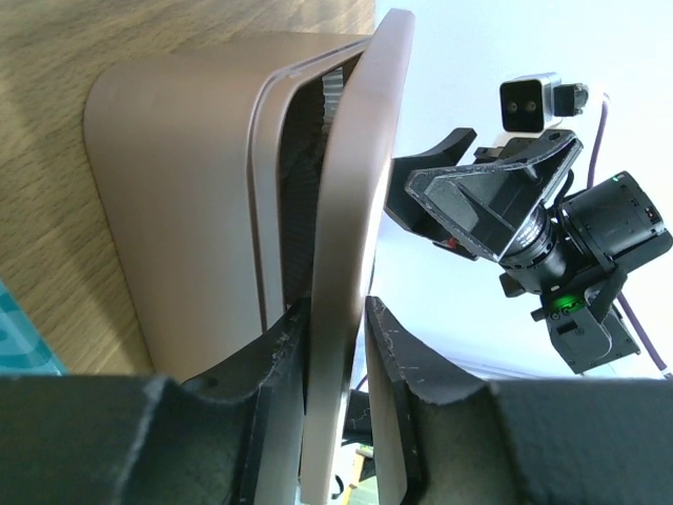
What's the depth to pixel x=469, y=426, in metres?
about 0.041 m
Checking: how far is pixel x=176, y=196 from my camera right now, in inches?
about 4.6 in
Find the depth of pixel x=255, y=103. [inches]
about 4.2 in
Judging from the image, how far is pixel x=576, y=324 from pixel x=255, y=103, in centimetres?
about 34.4 cm
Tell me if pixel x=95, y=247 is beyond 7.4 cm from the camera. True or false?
true
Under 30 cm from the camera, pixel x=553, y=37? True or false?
false
